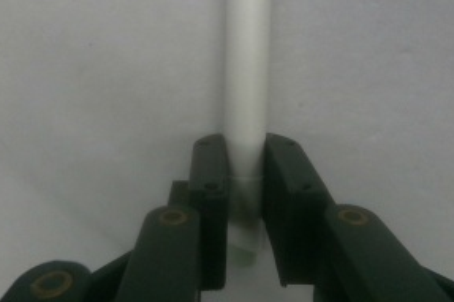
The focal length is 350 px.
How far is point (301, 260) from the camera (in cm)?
7.2
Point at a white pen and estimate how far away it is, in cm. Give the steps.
Position in the image: (247, 51)
Endpoints: (224, 106), (266, 107)
Size in pixels = sqrt((266 - 224)^2 + (107 - 106)^2) = 42 px
Actual size ≈ 1.0 cm
Distance = focal length * actual size / size in pixels = 350 * 1.0 / 42 = 8.3 cm
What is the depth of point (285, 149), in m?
0.083
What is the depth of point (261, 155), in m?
0.087
